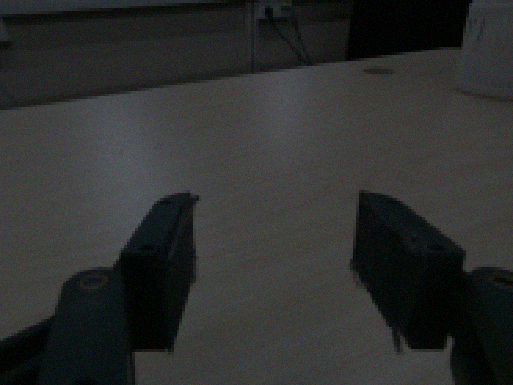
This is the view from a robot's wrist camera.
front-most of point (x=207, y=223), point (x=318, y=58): point (x=207, y=223)
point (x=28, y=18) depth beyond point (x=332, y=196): 0.99 meters
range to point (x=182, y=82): 1.56 meters
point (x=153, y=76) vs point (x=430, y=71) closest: point (x=430, y=71)
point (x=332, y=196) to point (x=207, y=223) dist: 0.09 meters
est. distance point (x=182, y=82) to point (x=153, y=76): 0.13 meters
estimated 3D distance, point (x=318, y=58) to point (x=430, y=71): 1.33 meters
